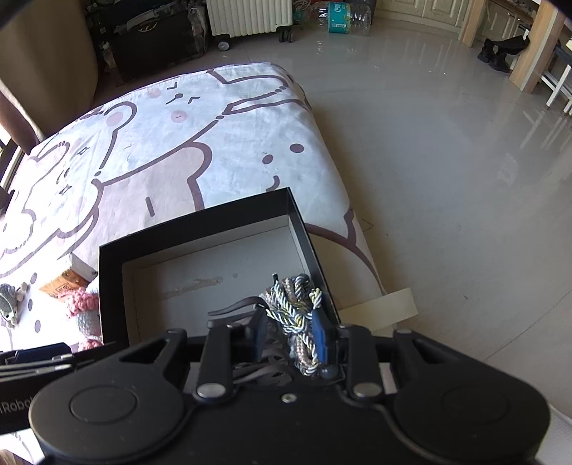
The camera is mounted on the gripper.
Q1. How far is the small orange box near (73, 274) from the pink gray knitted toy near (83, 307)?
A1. 50 mm

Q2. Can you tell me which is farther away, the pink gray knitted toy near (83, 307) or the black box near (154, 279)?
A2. the black box

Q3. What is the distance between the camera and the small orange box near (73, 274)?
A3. 228 mm

